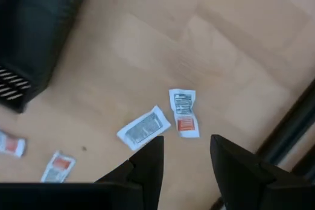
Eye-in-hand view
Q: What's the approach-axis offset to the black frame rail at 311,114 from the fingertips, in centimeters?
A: roughly 10.2 centimeters
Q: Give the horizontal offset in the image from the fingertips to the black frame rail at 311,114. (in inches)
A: right: 5.9 inches
